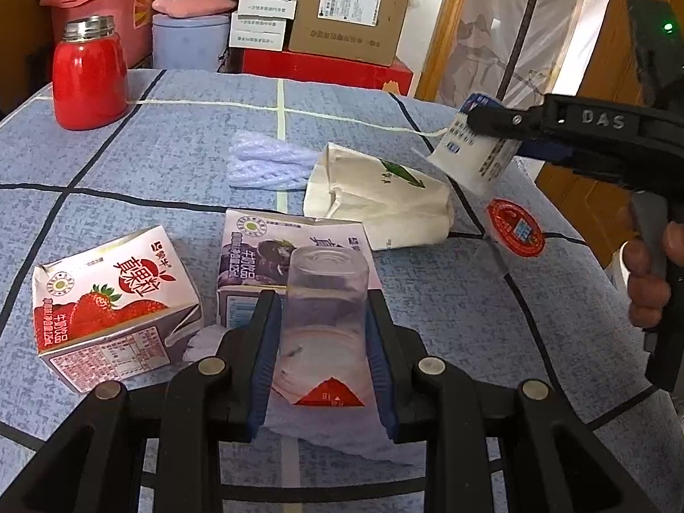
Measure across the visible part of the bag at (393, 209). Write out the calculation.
Actual size ≈ 9.3 cm
Opposite edges: (308, 182), (450, 228)
Size in pixels = √((450 − 308)² + (228 − 182)²) = 149 px
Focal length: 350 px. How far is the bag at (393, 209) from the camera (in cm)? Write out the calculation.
Depth = focal length × actual size / size in pixels = 350 × 9.3 / 149 = 21.8 cm
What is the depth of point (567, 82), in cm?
118.2
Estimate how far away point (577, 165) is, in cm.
20.2
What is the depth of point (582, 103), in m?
0.125
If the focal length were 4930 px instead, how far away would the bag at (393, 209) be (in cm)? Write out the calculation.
Depth = focal length × actual size / size in pixels = 4930 × 9.3 / 149 = 307.7 cm
